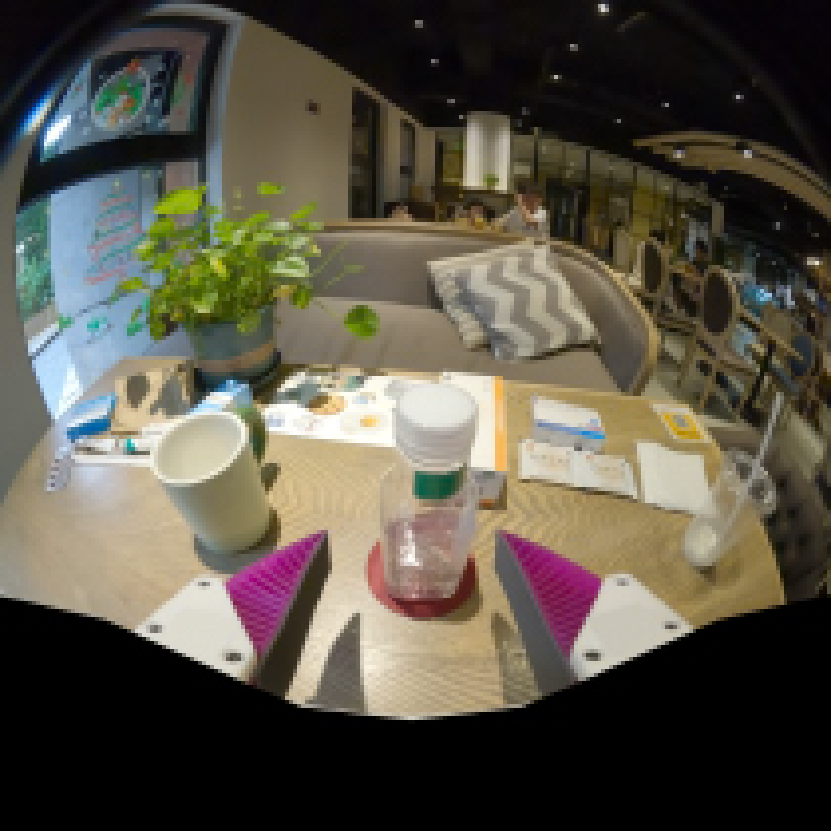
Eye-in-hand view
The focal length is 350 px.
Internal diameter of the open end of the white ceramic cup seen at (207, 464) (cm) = 8
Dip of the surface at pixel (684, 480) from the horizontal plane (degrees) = 1
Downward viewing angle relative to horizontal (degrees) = 37
